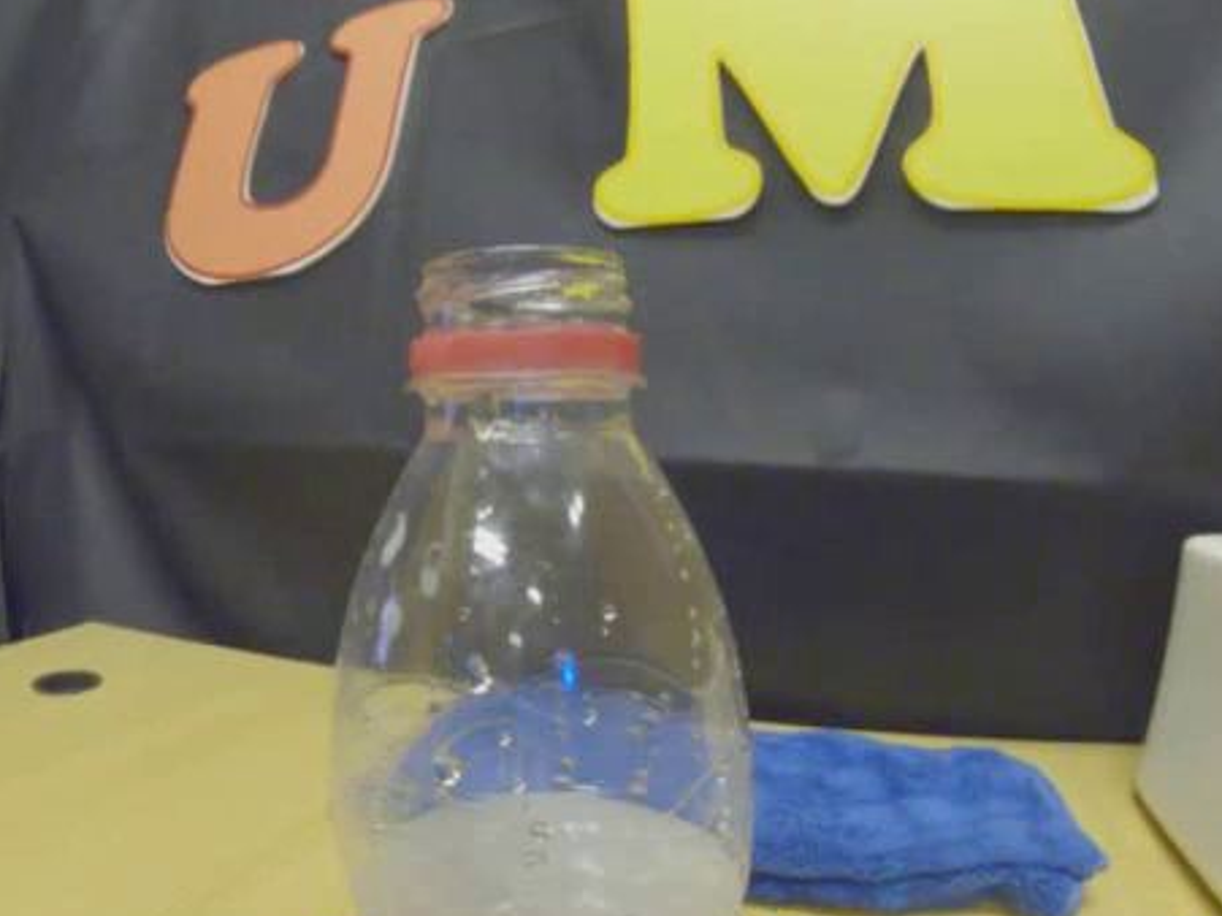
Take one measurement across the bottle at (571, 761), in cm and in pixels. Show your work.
Physical size: about 5.5 cm
Opposite edges: (334, 761), (749, 761)
Size in pixels = 749 - 334 = 415 px
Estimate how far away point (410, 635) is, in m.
0.104
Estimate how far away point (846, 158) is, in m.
0.438
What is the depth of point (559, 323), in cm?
10.5
